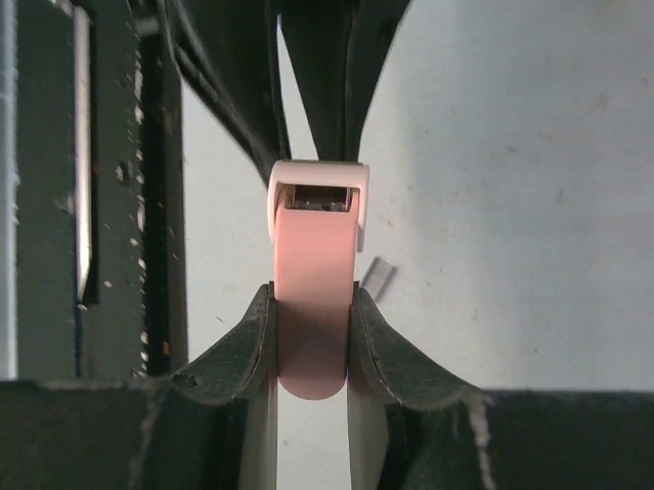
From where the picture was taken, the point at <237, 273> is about 0.302 meters away.
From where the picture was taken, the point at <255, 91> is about 0.122 meters away.
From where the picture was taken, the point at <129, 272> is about 0.321 meters away.
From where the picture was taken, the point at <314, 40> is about 0.140 meters away.
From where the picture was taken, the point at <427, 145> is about 0.272 meters away.
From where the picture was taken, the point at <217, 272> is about 0.306 meters away.
